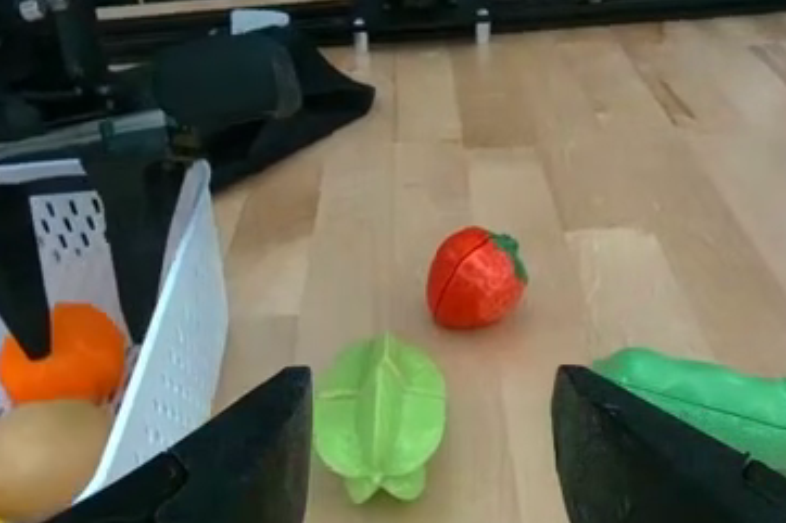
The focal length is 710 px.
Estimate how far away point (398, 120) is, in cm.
51.1
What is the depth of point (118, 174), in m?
0.243
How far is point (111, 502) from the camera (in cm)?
6.3
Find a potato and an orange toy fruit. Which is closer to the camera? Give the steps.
Potato: pixel (22, 461), depth ≈ 24.2 cm
Orange toy fruit: pixel (476, 289), depth ≈ 31.3 cm
Compare the depths: 24.2 < 31.3
Closer to the camera: potato
